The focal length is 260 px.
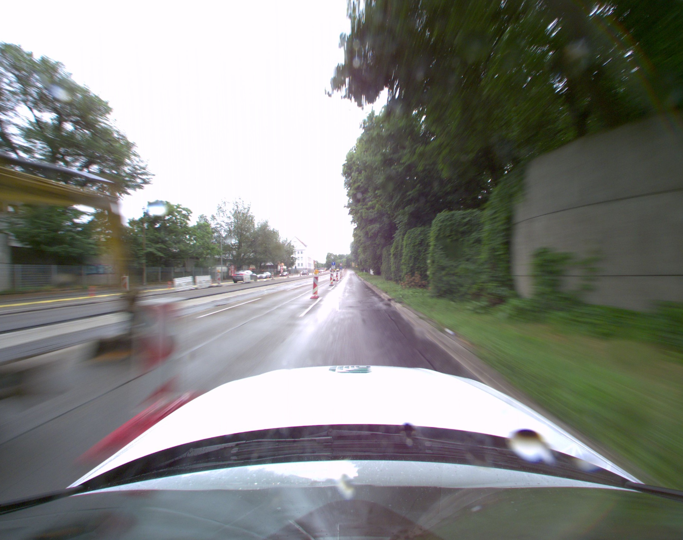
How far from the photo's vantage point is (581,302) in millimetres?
5588

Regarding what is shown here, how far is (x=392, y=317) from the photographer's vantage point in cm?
814

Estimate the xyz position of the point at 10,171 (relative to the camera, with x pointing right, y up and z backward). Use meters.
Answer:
(-3.64, 1.04, -2.77)

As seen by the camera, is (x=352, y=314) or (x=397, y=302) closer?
(x=352, y=314)

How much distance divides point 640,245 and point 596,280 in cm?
93

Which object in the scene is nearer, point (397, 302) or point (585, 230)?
point (585, 230)

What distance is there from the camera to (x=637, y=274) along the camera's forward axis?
4.95 m

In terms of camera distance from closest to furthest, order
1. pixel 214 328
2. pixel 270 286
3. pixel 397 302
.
pixel 214 328 < pixel 397 302 < pixel 270 286

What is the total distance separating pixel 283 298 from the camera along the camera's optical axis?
46.6ft

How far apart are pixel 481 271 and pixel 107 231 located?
9639 mm

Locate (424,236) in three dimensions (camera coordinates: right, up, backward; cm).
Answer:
(544, 221, -1773)

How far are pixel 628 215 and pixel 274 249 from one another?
67.0 metres

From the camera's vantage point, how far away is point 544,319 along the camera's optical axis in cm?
583

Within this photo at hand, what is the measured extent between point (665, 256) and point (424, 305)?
5880mm

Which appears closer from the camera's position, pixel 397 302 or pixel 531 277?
pixel 531 277

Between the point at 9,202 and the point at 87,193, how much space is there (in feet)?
3.20

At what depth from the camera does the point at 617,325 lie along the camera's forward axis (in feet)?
14.7

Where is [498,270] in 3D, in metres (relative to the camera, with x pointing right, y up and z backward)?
(4.86, -0.06, -8.14)

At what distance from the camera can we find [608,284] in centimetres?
527

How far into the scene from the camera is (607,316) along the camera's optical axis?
489cm

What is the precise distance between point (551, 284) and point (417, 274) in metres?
10.6

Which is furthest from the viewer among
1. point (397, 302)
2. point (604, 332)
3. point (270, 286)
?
point (270, 286)

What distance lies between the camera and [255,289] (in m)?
21.9
